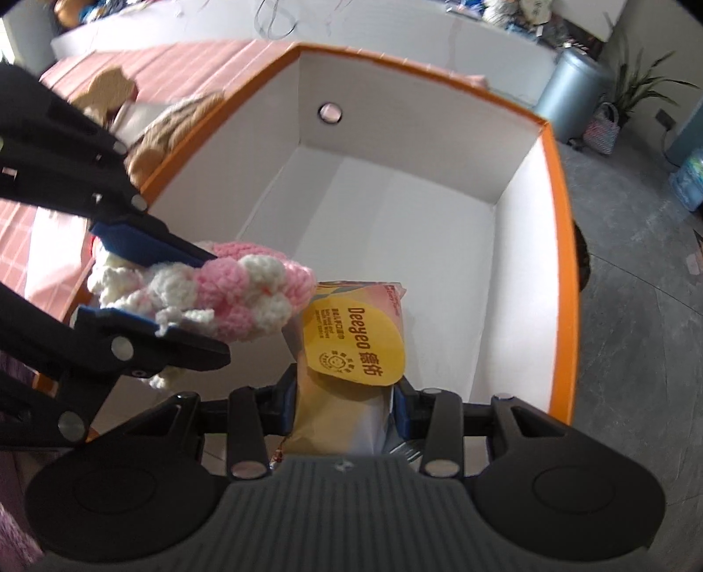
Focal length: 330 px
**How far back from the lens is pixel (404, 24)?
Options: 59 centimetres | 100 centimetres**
100 centimetres

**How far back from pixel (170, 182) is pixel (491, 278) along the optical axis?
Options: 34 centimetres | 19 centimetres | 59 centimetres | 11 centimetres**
11 centimetres

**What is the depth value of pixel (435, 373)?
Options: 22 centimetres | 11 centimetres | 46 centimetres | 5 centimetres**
22 centimetres

